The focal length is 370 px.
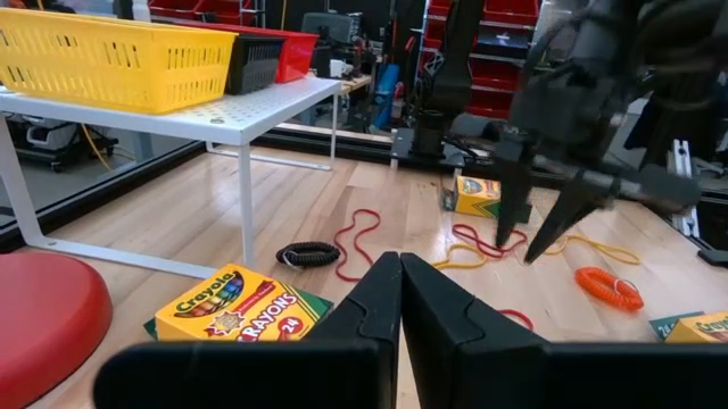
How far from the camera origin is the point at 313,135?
691 millimetres

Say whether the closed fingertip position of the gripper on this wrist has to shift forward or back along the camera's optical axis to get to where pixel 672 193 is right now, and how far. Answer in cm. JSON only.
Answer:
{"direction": "forward", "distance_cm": 12.1}

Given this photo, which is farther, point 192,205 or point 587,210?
point 192,205

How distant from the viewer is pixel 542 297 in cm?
34.2

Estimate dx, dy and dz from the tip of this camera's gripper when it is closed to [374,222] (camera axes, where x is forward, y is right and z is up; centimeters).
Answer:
(33.6, -0.1, 0.2)

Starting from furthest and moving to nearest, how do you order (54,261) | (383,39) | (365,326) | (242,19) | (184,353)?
(242,19) → (383,39) → (54,261) → (365,326) → (184,353)

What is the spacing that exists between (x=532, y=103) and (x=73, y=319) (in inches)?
13.04

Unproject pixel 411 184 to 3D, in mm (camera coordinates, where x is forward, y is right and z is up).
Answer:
(567, 68, 35)

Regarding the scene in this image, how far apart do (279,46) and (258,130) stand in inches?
7.16

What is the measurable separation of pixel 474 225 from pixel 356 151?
26.6 cm

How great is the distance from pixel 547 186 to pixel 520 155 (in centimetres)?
37.1

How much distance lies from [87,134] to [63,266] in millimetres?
2678

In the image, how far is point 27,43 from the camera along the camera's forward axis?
0.25m

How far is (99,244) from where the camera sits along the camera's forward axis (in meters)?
0.35

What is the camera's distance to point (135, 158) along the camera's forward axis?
2562 millimetres

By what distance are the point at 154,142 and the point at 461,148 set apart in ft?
8.73

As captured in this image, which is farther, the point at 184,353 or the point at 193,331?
the point at 193,331

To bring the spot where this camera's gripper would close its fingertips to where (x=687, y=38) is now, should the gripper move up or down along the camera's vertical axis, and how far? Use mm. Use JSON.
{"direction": "up", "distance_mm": 120}

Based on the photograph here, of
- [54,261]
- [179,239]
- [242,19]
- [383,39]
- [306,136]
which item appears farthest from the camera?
[242,19]

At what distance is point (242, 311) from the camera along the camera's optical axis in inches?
9.76

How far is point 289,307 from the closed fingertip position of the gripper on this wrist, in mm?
168

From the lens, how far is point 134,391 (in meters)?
0.04

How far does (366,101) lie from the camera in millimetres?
2751

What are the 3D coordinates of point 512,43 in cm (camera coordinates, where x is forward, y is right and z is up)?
(348.9, 138.5, 156.4)

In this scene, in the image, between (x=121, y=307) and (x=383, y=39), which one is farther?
(x=383, y=39)

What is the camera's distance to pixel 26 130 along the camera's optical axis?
2211 millimetres

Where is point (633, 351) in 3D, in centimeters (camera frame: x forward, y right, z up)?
(3.4, 2.5, -1.4)
